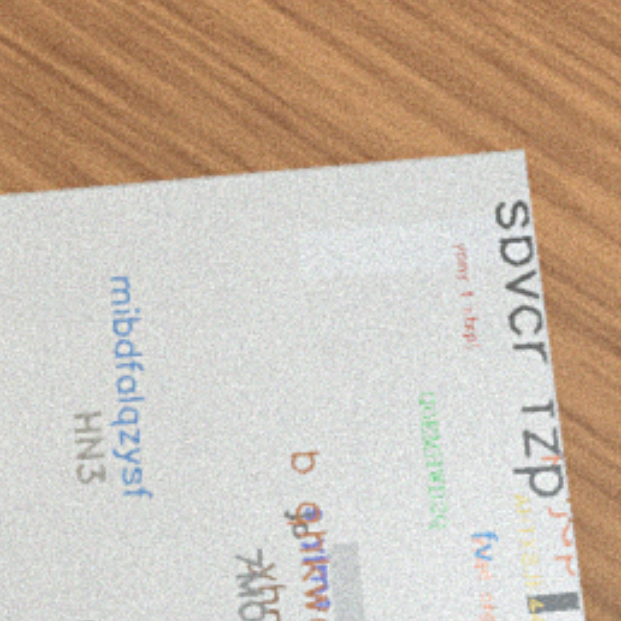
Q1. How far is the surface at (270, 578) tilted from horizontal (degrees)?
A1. 0

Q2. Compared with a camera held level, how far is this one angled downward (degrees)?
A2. 80

